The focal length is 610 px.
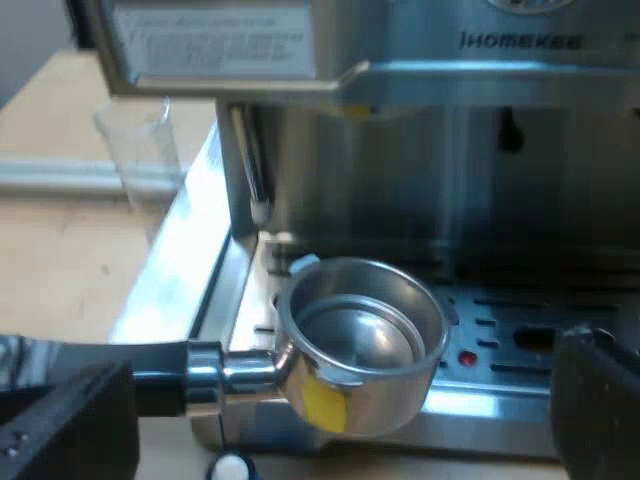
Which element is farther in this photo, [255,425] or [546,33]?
[255,425]

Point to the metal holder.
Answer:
(360,345)

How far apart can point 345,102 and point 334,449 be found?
22.2cm

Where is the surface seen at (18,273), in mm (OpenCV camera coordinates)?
(-251, 18, 498)

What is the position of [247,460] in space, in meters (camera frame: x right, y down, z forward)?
(-0.040, 0.103, 0.301)

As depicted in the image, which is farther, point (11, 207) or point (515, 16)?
point (11, 207)

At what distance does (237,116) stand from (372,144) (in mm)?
81

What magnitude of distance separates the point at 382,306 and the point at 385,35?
3.92 inches

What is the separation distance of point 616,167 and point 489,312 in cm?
11.2

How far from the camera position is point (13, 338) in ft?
0.68

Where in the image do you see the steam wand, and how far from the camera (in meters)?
(250,170), 0.383 meters

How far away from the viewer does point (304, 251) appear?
0.41 m

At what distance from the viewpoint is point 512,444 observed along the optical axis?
0.34m

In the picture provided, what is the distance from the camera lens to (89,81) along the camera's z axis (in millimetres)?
705

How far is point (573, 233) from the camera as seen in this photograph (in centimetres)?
39.6

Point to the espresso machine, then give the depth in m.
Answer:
(429, 151), 0.365 m

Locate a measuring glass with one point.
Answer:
(140, 151)

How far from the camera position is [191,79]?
0.761ft

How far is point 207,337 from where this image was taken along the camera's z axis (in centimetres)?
37.0

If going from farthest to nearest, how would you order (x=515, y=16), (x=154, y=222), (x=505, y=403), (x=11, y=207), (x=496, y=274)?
(x=11, y=207) → (x=154, y=222) → (x=496, y=274) → (x=505, y=403) → (x=515, y=16)

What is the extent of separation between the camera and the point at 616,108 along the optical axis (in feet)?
0.72
